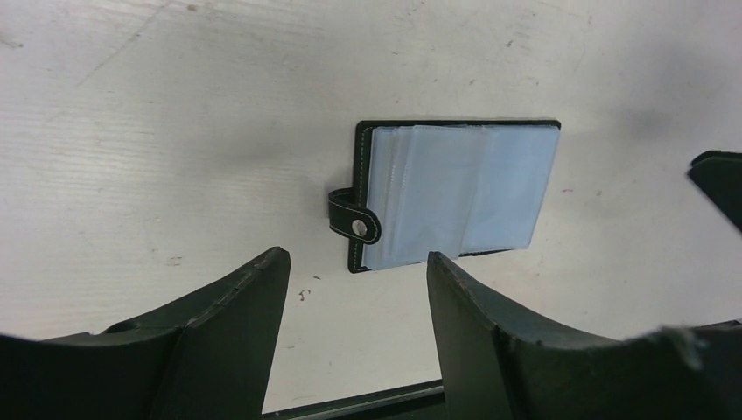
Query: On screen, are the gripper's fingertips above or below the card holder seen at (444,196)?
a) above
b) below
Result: b
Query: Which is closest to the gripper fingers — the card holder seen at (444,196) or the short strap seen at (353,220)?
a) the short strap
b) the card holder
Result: a
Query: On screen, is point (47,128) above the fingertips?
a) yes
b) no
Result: a
